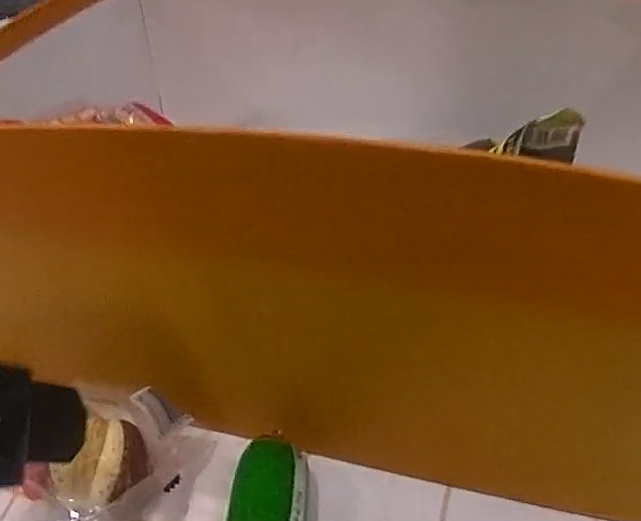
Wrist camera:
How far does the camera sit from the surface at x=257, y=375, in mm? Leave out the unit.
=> 222
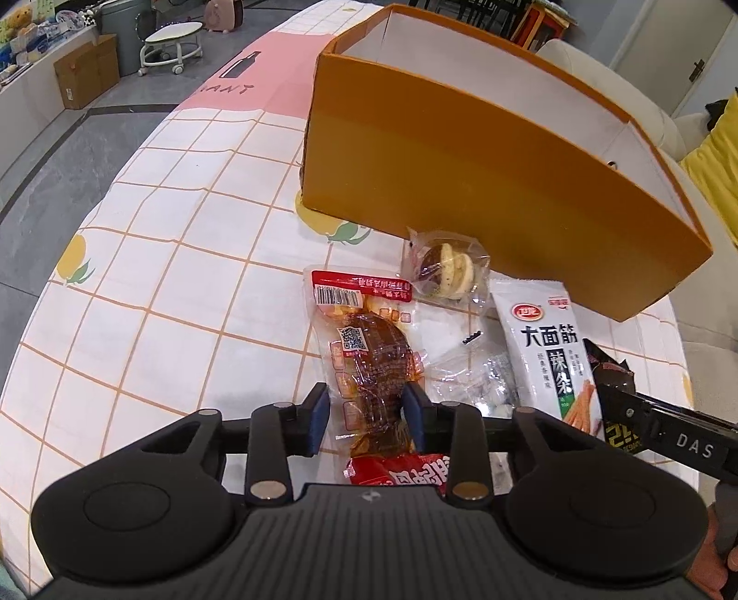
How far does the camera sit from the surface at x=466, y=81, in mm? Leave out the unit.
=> 295
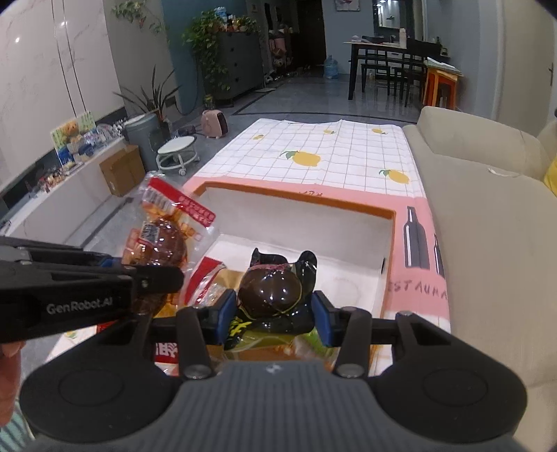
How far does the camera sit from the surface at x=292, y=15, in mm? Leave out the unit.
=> 4112
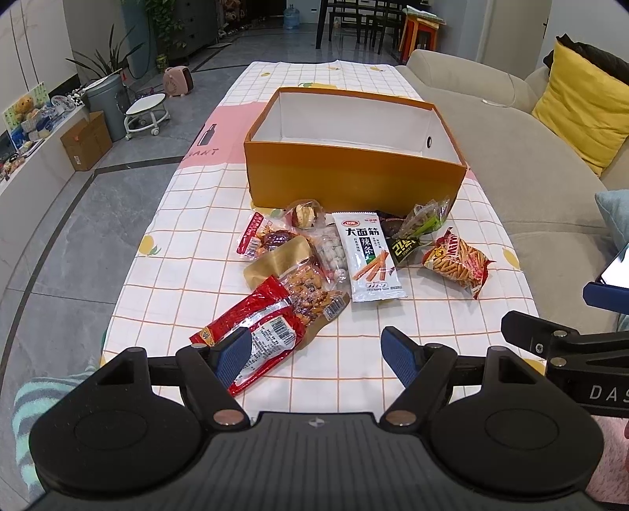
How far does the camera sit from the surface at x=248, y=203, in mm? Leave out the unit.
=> 438
